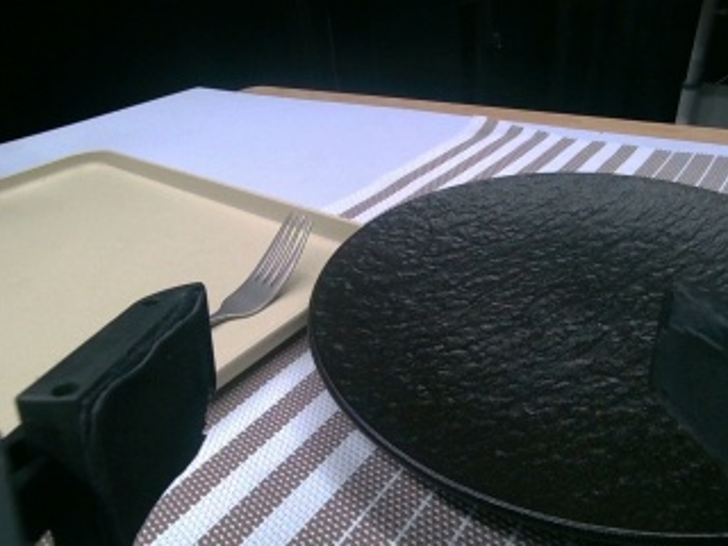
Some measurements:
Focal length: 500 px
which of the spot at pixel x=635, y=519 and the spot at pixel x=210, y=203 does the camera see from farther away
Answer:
I think the spot at pixel x=210, y=203.
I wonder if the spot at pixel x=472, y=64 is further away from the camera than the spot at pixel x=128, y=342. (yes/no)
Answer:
Yes.
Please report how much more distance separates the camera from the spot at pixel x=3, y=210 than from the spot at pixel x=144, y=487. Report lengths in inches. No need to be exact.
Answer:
Estimated 13 inches.
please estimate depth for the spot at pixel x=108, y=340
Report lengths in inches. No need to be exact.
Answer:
Its depth is about 3 inches.
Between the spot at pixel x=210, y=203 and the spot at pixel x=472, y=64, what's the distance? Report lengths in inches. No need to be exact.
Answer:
About 63 inches apart.
